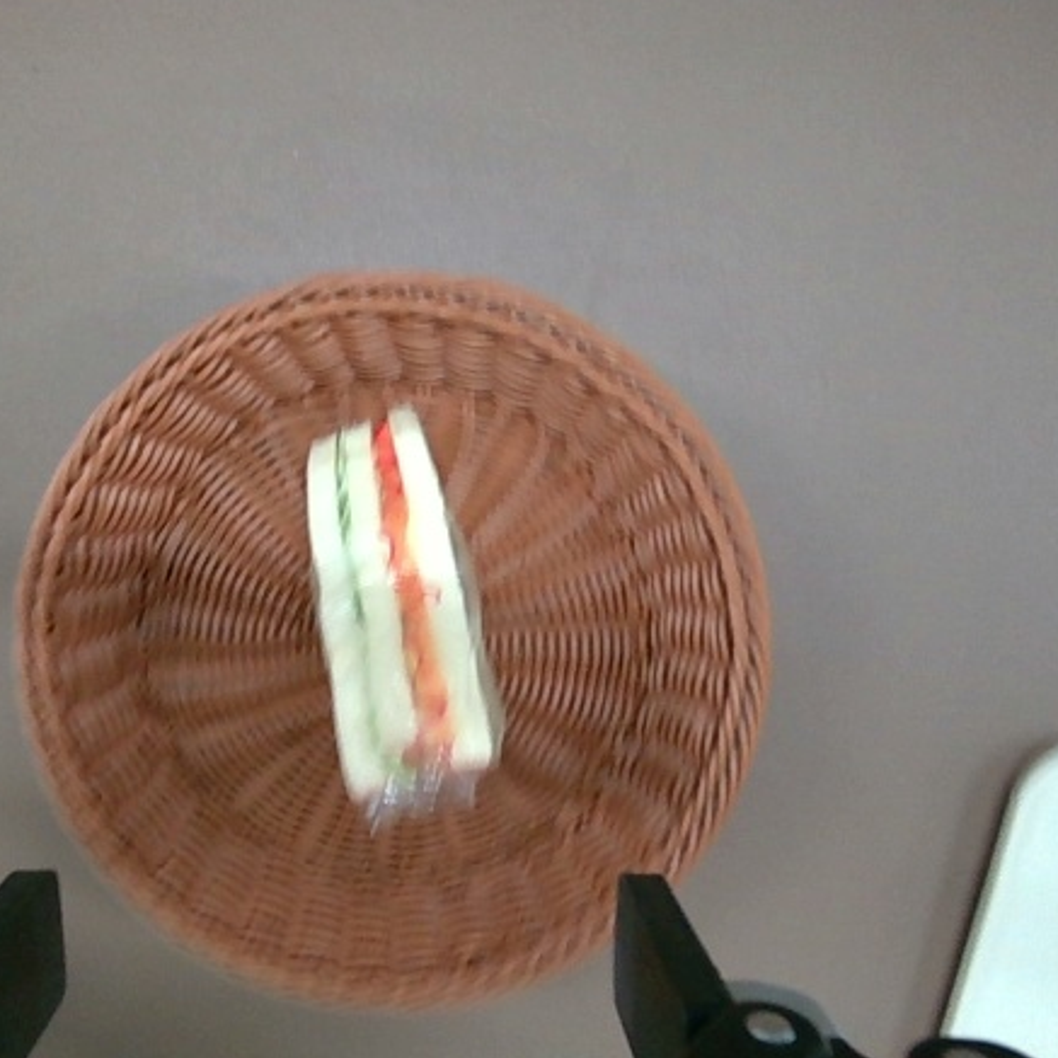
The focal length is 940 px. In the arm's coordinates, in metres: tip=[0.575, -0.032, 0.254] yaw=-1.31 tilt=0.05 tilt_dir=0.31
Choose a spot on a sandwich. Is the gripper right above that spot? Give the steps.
Sandwich: at (403, 618)
Going straight down, the gripper lands at: (375, 702)
Offset right in the picture ≈ 0.009 m
Offset up in the picture ≈ 0.025 m
Picture right, in the arm's axes = (cos(yaw), sin(yaw)) = (cos(-1.31), sin(-1.31)) = (0.258, -0.966)
Picture up, in the arm's axes = (-sin(yaw), cos(yaw)) = (0.966, 0.258)
Move = offset right * picture right + offset up * picture up = 0.009 * (0.258, -0.966) + 0.025 * (0.966, 0.258) = (0.026, -0.002) m
New position = tip + move = (0.575, -0.032) + (0.026, -0.002) = (0.601, -0.034) m
Length of the move = sqrt(0.026^2 + (-0.002)^2) = 0.026 m
Lined up (within 0.02 m)? 0.026 >= 0.02, so no
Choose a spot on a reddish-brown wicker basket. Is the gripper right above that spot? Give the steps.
Reddish-brown wicker basket: at (173, 674)
Going straight down, the gripper lands at: (375, 702)
Offset right in the picture ≈ -0.093 m
Offset up in the picture ≈ -0.014 m (measured in the arm's xy plane; from this camera angle, the point appears above the landing spot)
Picture right, in the arm's axes = (cos(yaw), sin(yaw)) = (cos(-1.31), sin(-1.31)) = (0.258, -0.966)
Picture up, in the arm's axes = (-sin(yaw), cos(yaw)) = (0.966, 0.258)
Move = offset right * picture right + offset up * picture up = -0.093 * (0.258, -0.966) + (-0.014) * (0.966, 0.258) = (-0.038, 0.086) m
New position = tip + move = (0.575, -0.032) + (-0.038, 0.086) = (0.537, 0.054) m
Length of the move = sqrt((-0.038)^2 + 0.086^2) = 0.094 m
Lined up (within 0.02 m)? 0.094 >= 0.02, so no
